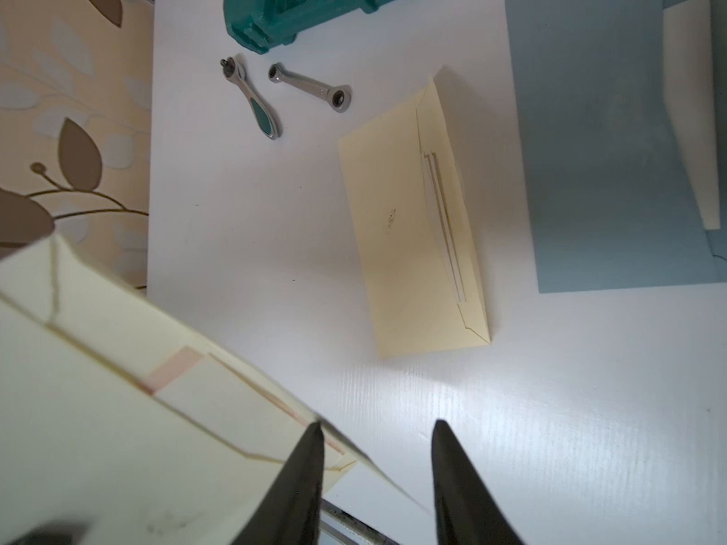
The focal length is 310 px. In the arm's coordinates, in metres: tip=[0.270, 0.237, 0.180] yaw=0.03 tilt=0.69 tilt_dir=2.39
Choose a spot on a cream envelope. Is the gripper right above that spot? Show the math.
Cream envelope: pixel (416, 250)
Going straight down, the gripper lands at: (375, 441)
Offset right in the picture ≈ -0.061 m (measured in the arm's xy plane; from this camera angle, the point appears right of the landing spot)
Offset up in the picture ≈ 0.066 m
Picture right, in the arm's axes = (cos(yaw), sin(yaw)) = (cos(0.03), sin(0.03)) = (1.000, 0.030)
Picture up, in the arm's axes = (-sin(yaw), cos(yaw)) = (-0.030, 1.000)
Move = offset right * picture right + offset up * picture up = -0.061 * (1.000, 0.030) + 0.066 * (-0.030, 1.000) = (-0.063, 0.064) m
New position = tip + move = (0.270, 0.237) + (-0.063, 0.064) = (0.207, 0.301) m
Distance to move = sqrt((-0.063)^2 + 0.064^2) = 0.090 m
Lined up (within 0.02 m)? 0.090 >= 0.02, so no
